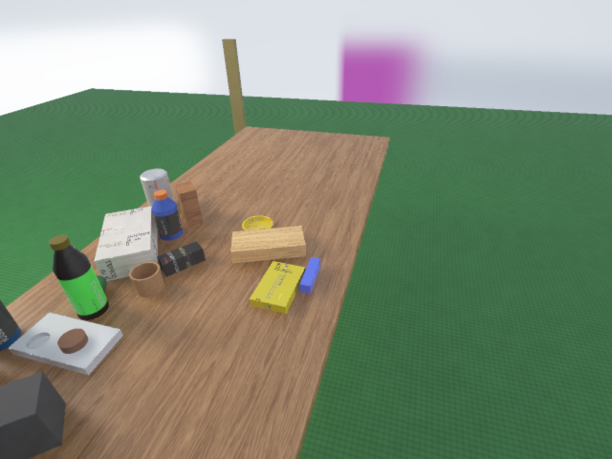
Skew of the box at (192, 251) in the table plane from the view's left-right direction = 38 deg
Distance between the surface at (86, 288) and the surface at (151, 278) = 12 centimetres
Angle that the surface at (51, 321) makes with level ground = 0 deg
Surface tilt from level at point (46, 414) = 90 deg
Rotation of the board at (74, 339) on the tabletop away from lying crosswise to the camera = 16 deg
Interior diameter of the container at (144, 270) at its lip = 5 centimetres
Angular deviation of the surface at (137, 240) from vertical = 90 deg
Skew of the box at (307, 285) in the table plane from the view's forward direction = 16 deg
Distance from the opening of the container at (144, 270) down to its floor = 5 centimetres
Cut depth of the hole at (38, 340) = 1 centimetre
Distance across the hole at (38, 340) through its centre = 4 centimetres
